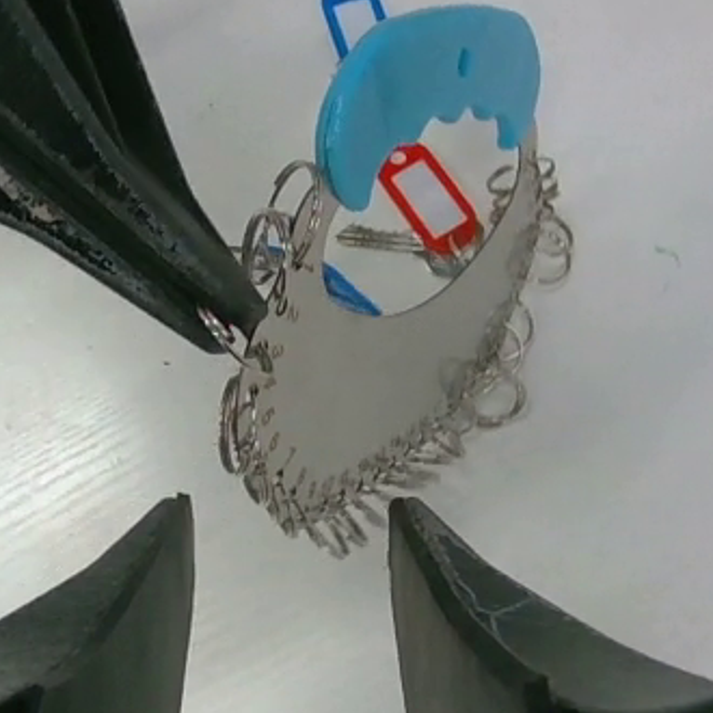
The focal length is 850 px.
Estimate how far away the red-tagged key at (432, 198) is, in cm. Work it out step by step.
Physical size ≈ 2.3 cm
Edges: (404, 219), (455, 182)
Size in pixels = √((455 - 404)² + (219 - 182)²) = 63 px
Depth = focal length · physical size / size in pixels = 850 · 2.3 / 63 = 31.0 cm
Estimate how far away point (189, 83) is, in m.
0.32
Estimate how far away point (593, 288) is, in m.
0.30
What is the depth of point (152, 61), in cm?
32.5
